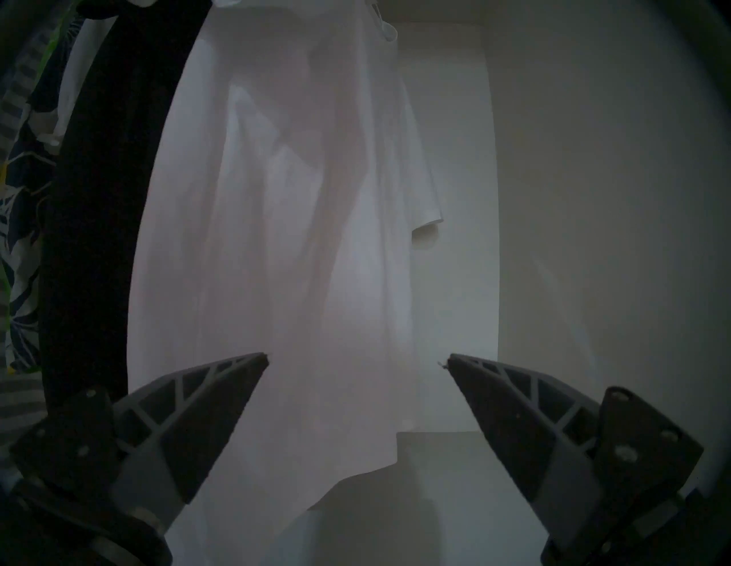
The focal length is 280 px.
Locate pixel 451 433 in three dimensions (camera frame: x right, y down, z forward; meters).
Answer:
(0.198, 0.340, 0.582)

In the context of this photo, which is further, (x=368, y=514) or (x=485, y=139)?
(x=485, y=139)

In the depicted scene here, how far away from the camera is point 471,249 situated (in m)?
0.553

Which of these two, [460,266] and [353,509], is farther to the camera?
[460,266]

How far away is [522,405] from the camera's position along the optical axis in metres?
0.068

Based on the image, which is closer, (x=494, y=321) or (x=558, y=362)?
(x=558, y=362)

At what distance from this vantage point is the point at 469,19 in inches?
20.20

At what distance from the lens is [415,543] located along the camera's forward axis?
0.315 m

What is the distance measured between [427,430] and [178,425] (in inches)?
25.00

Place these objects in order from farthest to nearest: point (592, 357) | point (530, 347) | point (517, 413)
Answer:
point (530, 347)
point (592, 357)
point (517, 413)

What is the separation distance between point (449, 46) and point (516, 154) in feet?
1.009

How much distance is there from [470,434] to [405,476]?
200 mm

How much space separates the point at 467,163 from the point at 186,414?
607 millimetres

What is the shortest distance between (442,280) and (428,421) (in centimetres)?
31.1

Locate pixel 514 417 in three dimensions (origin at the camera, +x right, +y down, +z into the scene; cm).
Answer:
(4.2, 3.8, 7.0)

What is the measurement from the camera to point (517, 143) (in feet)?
1.490

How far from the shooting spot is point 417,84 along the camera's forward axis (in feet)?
1.776

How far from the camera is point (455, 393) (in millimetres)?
576

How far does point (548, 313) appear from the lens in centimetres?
39.2

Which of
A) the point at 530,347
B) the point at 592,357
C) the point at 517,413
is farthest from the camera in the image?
the point at 530,347

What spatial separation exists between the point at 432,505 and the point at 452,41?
0.894 metres

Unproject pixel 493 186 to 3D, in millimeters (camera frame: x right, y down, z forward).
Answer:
(268, -190, 541)

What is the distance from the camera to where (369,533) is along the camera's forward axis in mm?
336
